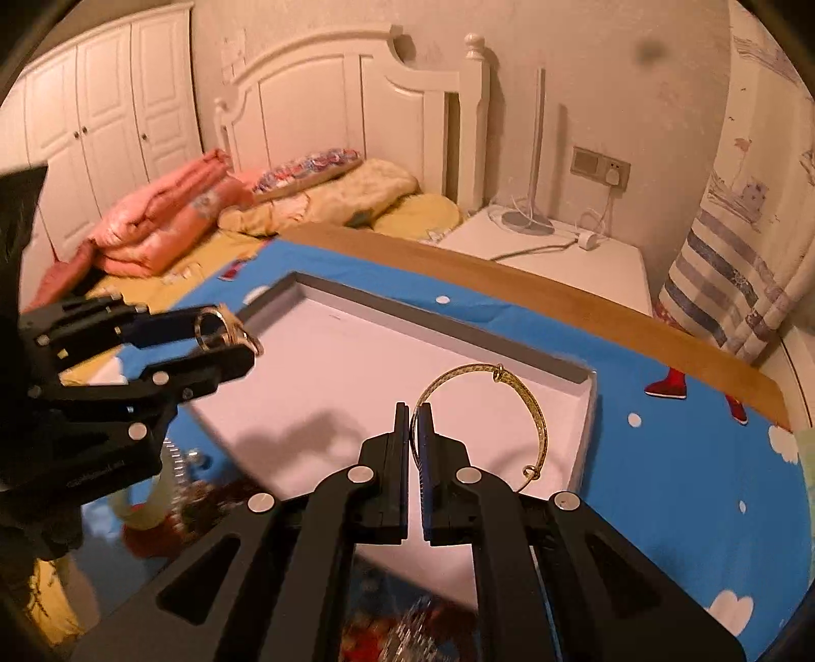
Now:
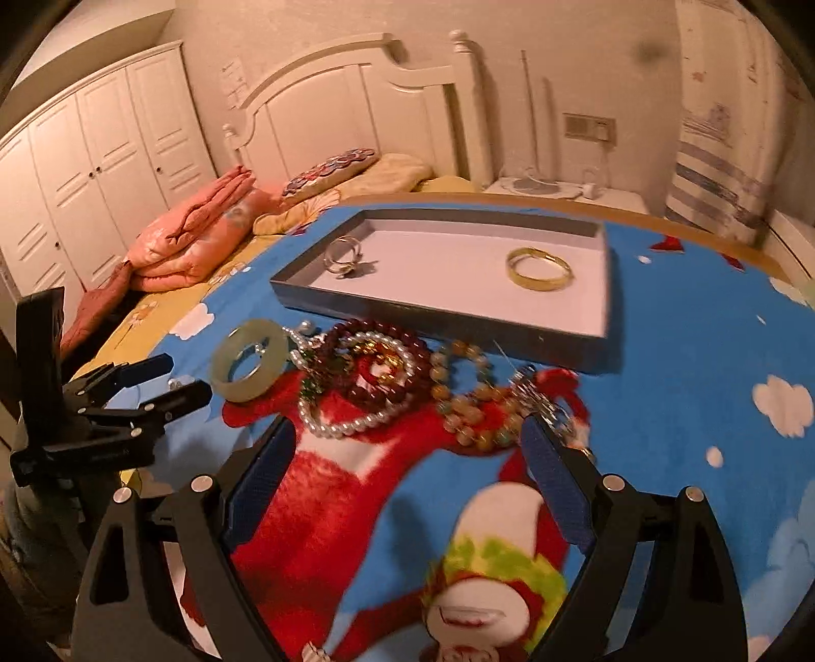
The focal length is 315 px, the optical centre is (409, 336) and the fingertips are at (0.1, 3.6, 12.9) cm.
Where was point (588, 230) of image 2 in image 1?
[573, 374]
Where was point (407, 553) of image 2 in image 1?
out of view
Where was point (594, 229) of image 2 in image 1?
[582, 376]
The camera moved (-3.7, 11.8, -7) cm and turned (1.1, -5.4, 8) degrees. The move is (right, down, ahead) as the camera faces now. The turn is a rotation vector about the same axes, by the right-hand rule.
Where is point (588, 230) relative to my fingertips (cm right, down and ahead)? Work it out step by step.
In image 1: (573, 374)
Lens distortion: too large to triangulate
Estimated depth ≈ 26.3 cm
Right of the camera ≈ 17.7 cm
Down from the camera ≈ -10.5 cm
From the fingertips = (right, down, depth) − fingertips = (17.7, -10.5, 26.3) − (0.1, 3.6, 12.9) = (17.6, -14.1, 13.4) cm
Between the fingers? no
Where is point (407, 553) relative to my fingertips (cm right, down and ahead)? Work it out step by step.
In image 1: out of view, so can't triangulate
Estimated depth ≈ 12.3 cm
Right of the camera ≈ -0.1 cm
Down from the camera ≈ 10.2 cm
From the fingertips = (right, down, depth) − fingertips = (-0.1, 10.2, 12.3) − (0.1, 3.6, 12.9) = (-0.2, 6.6, -0.6) cm
Between the fingers? no
